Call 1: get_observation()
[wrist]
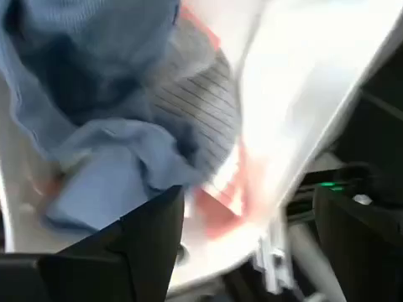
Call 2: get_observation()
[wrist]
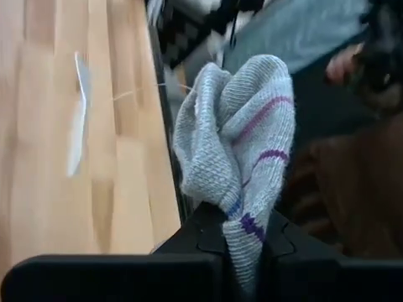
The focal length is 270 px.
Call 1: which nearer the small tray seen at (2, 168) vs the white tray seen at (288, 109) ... The small tray.
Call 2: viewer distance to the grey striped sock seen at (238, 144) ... 0.09 m.
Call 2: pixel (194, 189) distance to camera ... 0.08 m.
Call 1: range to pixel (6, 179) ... 0.12 m.
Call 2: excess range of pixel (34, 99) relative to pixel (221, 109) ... 0.24 m.
